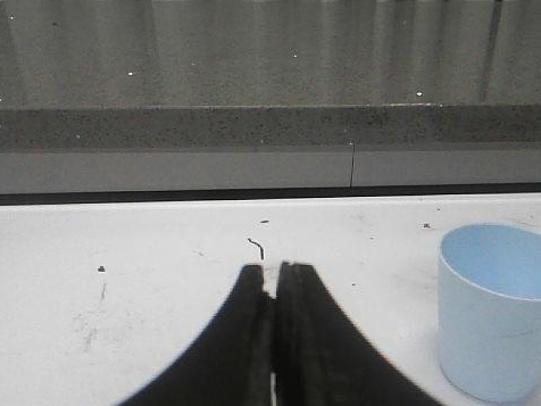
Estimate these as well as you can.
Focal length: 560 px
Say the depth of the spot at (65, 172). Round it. About 54 centimeters.
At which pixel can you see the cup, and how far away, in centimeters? (507, 311), 28 centimeters
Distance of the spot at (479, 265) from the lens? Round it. About 35 centimeters.
